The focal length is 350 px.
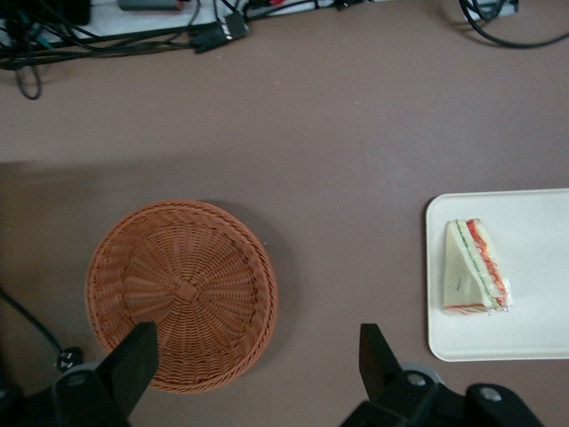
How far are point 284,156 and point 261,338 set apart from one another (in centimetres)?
27.8

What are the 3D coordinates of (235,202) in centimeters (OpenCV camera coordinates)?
(-8.3, -2.5, 55.1)

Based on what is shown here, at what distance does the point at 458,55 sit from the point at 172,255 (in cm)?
54.2

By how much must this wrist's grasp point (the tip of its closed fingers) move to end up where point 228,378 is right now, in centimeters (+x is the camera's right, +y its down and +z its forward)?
(-7.5, 18.5, 34.4)

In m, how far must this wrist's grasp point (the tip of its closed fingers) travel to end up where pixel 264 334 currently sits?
0.358

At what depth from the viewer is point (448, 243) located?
0.536 metres

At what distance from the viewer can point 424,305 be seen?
546 millimetres

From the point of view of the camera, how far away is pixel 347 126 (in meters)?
0.537

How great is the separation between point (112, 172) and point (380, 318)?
0.492 m

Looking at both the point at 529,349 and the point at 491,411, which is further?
the point at 529,349

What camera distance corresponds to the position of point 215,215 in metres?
0.495

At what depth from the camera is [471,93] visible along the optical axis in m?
0.526

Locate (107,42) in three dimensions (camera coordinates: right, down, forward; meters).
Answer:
(-0.288, -0.282, 0.548)

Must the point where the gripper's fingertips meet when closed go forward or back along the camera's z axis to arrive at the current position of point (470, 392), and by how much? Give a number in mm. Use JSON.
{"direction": "back", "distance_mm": 66}

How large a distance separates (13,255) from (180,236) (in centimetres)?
29.5

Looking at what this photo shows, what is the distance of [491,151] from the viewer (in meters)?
0.528

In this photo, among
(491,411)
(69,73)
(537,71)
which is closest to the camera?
(491,411)

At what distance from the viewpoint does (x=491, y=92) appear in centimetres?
52.5

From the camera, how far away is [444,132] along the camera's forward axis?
0.531 meters

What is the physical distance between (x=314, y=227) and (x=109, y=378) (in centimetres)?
44.9

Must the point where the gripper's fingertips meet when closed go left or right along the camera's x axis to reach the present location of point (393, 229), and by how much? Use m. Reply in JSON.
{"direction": "right", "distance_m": 0.180}

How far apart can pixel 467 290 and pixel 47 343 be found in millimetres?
693

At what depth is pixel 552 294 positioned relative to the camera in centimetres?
53.3

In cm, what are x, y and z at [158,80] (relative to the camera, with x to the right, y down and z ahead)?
(-20.5, -22.0, 54.9)

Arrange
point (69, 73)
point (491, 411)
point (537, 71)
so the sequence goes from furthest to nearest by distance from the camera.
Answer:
1. point (69, 73)
2. point (537, 71)
3. point (491, 411)
